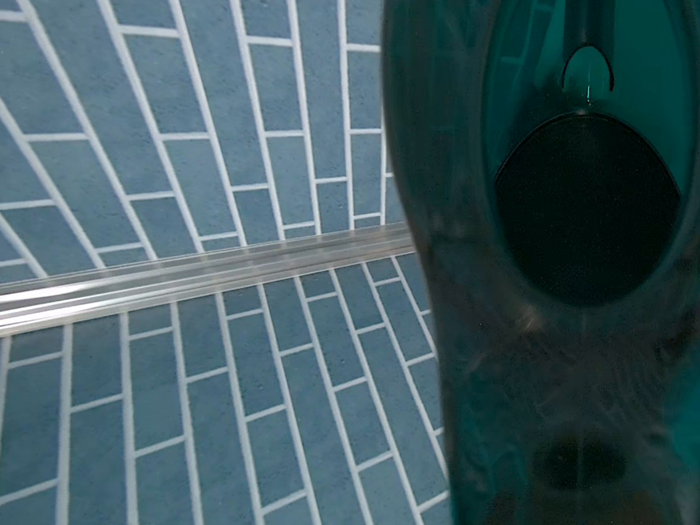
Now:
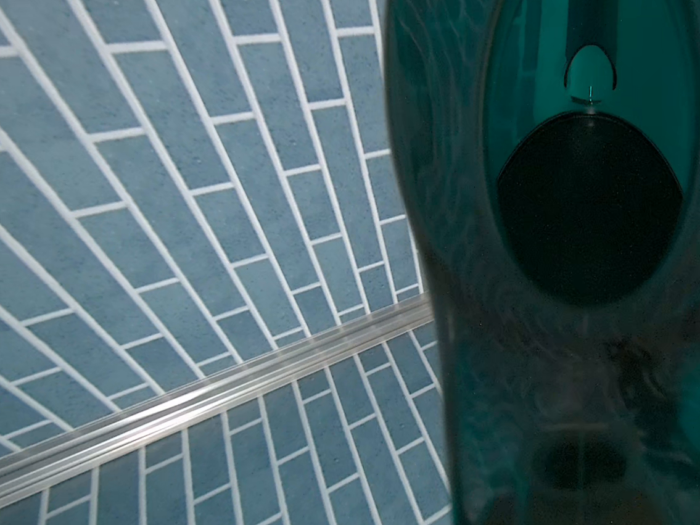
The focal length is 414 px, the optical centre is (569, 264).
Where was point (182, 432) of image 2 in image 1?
[70, 326]
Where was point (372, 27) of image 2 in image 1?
out of view
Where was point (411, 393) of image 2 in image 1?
[359, 328]
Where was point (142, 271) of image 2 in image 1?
[43, 115]
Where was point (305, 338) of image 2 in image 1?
[242, 246]
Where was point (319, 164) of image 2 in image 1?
[294, 41]
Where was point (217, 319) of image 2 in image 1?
[136, 200]
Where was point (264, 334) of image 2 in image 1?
[193, 230]
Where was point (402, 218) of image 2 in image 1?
[379, 132]
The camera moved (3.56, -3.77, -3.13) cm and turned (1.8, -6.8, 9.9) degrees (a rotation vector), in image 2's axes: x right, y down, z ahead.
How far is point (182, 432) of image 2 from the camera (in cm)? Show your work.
In image 1: (70, 326)
Lens distortion: small, but non-square pixels can throw off triangulation
Estimated depth ≈ 50.9 cm
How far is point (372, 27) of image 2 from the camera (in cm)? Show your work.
In image 1: out of view, so can't triangulate
Estimated depth ≈ 40.0 cm
